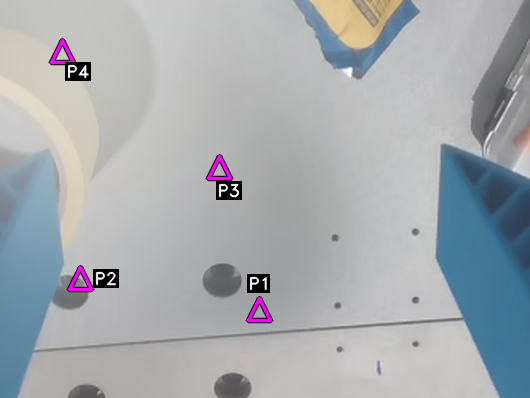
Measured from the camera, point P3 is 16.5 inches away.
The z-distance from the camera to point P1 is 17.9 inches.
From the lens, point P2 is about 17.4 inches away.
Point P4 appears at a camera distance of 15.4 inches.
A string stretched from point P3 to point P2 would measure 3.4 inches.
